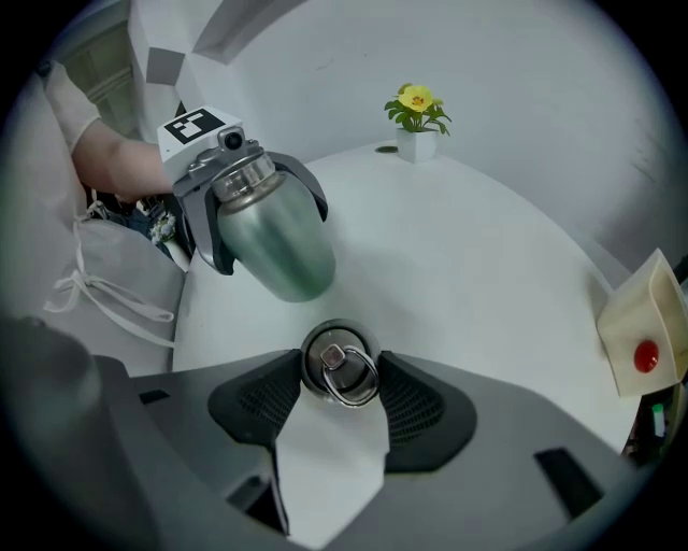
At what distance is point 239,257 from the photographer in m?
0.100

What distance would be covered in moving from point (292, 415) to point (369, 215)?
0.245 meters

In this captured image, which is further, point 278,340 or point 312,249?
point 278,340

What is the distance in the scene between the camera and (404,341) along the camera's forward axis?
0.414ft

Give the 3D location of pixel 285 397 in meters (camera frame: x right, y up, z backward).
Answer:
(-0.031, -0.067, -0.073)

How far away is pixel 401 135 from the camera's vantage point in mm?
269

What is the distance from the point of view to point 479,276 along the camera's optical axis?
0.140 metres

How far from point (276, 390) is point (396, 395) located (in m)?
0.060

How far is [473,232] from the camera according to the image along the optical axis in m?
0.170

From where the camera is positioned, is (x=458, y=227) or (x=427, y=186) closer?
(x=458, y=227)

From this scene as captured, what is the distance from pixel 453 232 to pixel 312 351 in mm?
201

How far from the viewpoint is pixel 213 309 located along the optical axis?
187mm

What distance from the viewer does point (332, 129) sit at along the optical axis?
0.491 m

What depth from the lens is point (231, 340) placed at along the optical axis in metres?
0.157

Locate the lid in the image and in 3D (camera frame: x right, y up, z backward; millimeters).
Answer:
(335, 361), at (-4, -48, -84)

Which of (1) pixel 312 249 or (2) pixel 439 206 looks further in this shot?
(2) pixel 439 206

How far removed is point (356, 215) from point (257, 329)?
0.640 feet

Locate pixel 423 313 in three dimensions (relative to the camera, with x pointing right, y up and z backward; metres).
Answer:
(0.072, -0.036, -0.136)
